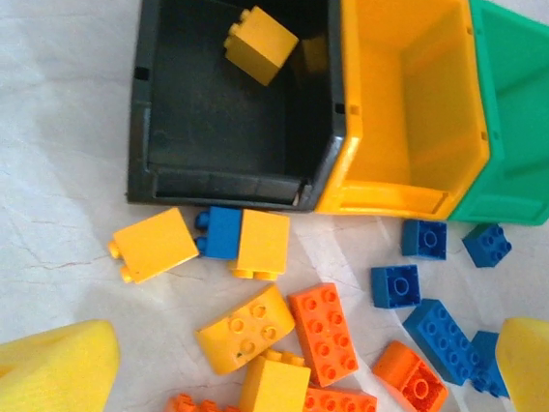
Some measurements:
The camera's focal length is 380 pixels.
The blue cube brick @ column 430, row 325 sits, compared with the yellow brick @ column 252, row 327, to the right in the photo.
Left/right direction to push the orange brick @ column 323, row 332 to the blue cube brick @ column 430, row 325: right.
